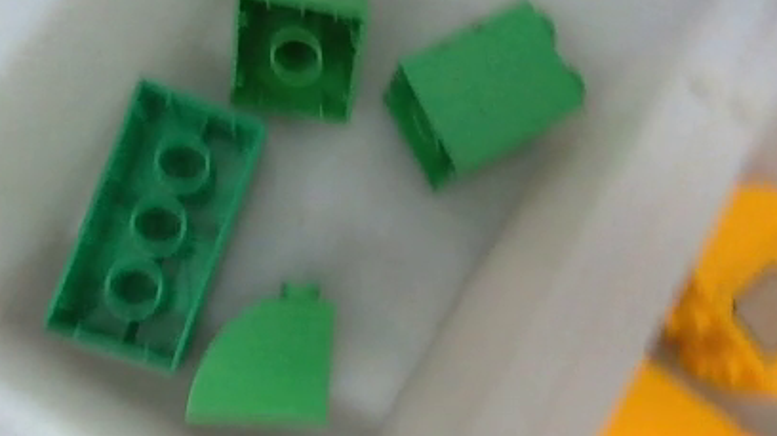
need width of the green lego at (181, 166)
=> 3.1 cm
Find the distance between the green brick at (303, 12) and the camera.
=> 18.4 cm
So how far away from us is the green lego at (181, 166) in this picture?
=> 17.9 cm
Give the 3D distance separating the green lego at (181, 166) and the orange lego at (768, 318).
=> 15.4 cm
how long is the green lego at (181, 166)
=> 6.3 cm
